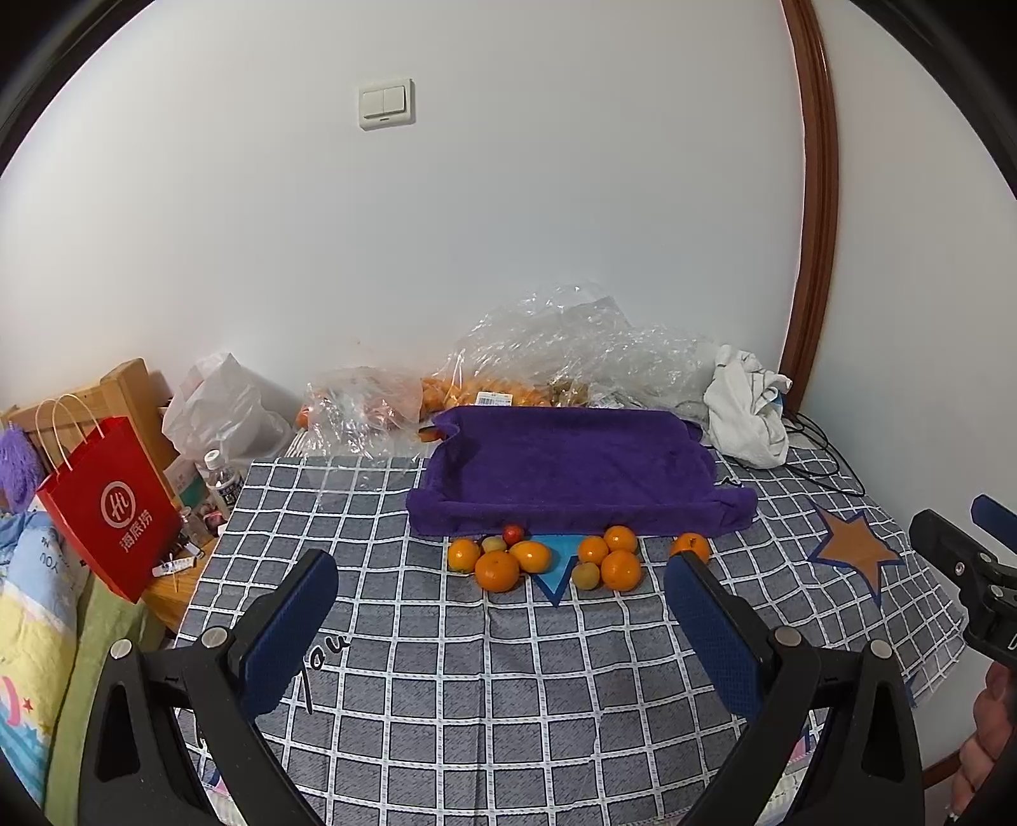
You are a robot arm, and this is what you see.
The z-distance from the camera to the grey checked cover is 257 mm.
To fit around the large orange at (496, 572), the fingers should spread 43 mm.
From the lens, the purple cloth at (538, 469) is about 502 mm away.
